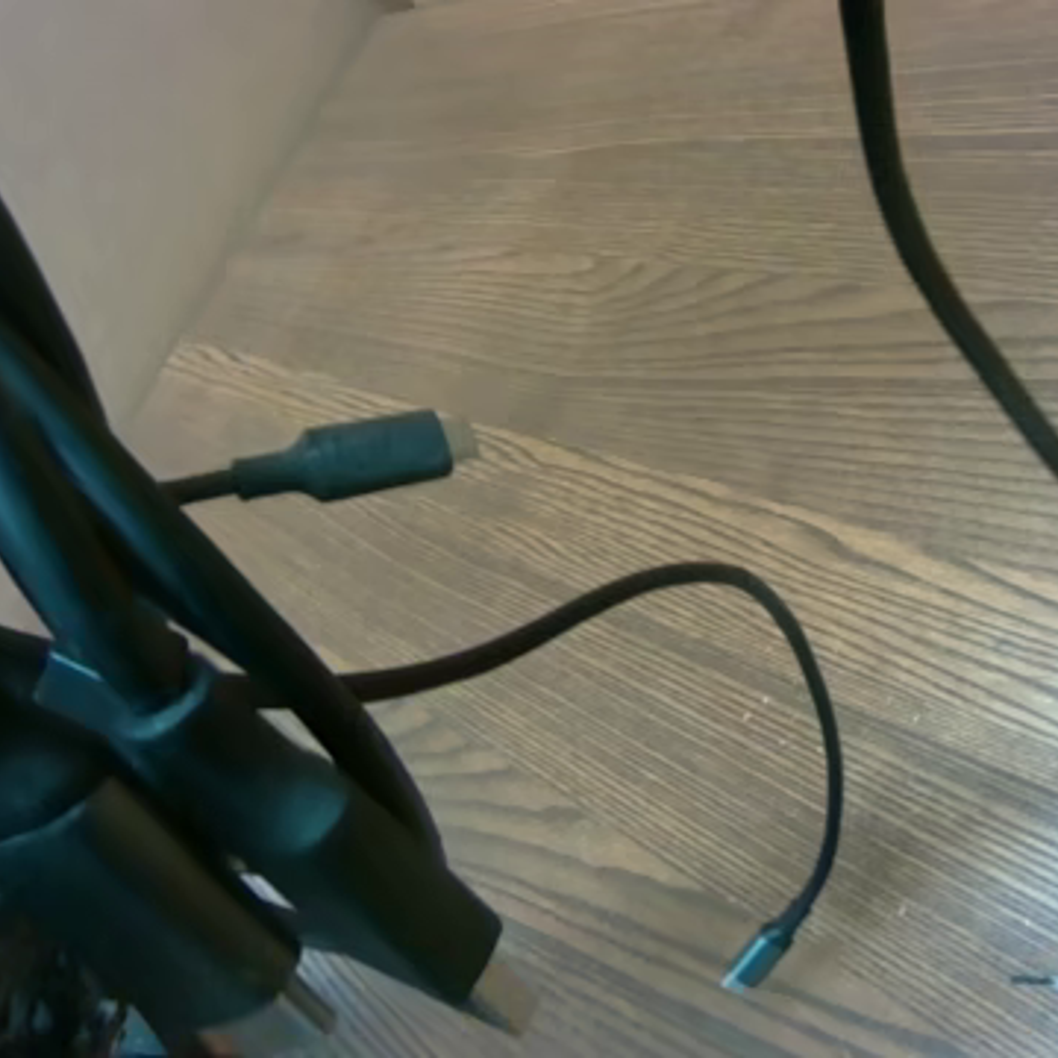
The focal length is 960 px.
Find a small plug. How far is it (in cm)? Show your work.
Position in the image: (756, 959)
Opposite edges: (733, 990), (781, 930)
Span in pixels = √((781 - 733)² + (990 - 930)²) = 77 px
Real span ≈ 2.9 cm
Distance from the camera = focal length × real span / span in pixels = 960 × 2.9 / 77 = 36.2 cm
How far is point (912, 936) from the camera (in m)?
0.334
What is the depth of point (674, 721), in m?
0.422
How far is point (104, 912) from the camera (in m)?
0.077
